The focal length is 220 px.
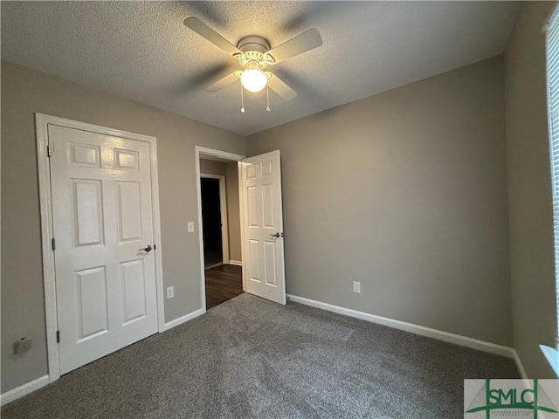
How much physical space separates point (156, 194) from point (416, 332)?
2.99 metres

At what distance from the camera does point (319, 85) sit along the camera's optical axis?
6.89 ft

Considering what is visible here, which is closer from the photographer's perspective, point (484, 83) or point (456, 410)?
point (456, 410)

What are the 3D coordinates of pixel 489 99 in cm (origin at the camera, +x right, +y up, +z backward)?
(169, 89, -178)

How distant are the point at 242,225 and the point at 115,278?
172cm

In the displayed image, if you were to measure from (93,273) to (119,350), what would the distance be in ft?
2.52

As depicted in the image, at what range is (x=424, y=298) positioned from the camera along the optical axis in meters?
2.10

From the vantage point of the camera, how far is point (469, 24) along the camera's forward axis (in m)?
1.43

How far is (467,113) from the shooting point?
1865mm

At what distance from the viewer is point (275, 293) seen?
119 inches

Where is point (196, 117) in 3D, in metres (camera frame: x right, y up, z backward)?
(-1.01, 1.13, -2.71)

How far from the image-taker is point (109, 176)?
2.06 m

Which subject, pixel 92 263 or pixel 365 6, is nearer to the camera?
pixel 365 6

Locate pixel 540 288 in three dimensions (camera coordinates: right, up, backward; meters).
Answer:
(1.42, -0.43, -1.21)

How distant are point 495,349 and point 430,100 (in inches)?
86.1

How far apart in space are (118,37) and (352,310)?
3.17 metres

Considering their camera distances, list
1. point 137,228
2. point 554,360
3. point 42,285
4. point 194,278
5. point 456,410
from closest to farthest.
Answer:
point 554,360 → point 456,410 → point 42,285 → point 137,228 → point 194,278

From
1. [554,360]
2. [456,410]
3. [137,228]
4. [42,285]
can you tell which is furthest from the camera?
[137,228]

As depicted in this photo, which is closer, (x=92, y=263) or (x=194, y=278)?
(x=92, y=263)

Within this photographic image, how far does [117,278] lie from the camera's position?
2.10m

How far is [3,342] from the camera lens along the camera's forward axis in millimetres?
1524

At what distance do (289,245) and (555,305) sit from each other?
7.70ft

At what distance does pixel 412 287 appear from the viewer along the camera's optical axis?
2.16 metres
